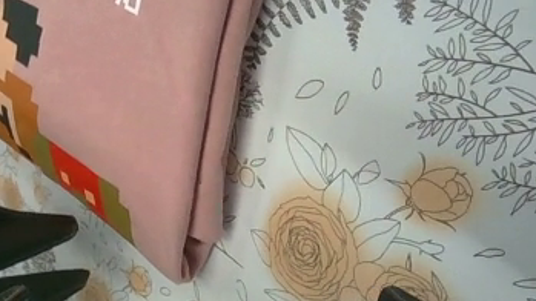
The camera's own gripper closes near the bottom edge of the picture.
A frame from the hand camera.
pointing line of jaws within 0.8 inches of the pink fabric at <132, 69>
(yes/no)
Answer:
no
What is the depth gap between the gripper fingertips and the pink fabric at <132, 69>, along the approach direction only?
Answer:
approximately 11.6 centimeters
